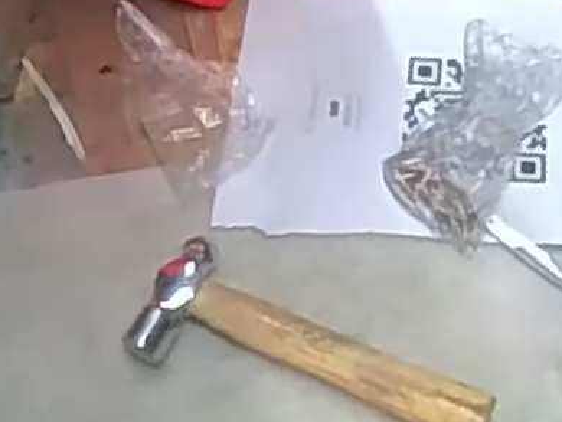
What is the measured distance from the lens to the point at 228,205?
481 mm

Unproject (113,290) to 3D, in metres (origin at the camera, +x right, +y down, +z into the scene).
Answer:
(-0.077, 0.036, 0.464)

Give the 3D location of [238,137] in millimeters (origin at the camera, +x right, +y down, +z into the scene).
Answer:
(-21, -35, 497)

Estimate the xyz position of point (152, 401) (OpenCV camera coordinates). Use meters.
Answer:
(-0.057, 0.083, 0.444)

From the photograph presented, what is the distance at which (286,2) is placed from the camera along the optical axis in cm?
53.7

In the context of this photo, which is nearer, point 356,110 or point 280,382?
point 280,382

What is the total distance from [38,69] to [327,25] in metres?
0.151

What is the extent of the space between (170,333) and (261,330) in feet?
0.138

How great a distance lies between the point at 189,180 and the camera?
1.600ft

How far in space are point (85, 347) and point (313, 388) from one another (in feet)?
0.339

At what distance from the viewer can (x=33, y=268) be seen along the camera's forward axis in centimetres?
46.8

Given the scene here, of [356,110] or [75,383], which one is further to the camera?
[356,110]

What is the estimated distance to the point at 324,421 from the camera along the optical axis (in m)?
0.436

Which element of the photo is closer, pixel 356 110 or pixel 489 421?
pixel 489 421

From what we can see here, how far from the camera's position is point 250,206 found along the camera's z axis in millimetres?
481

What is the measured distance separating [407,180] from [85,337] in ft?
0.538

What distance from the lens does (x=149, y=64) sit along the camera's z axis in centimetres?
50.7

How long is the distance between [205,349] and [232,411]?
3.1cm

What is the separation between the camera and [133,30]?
0.504 metres

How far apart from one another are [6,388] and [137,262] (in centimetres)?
8.1

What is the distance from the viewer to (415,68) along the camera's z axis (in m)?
0.516
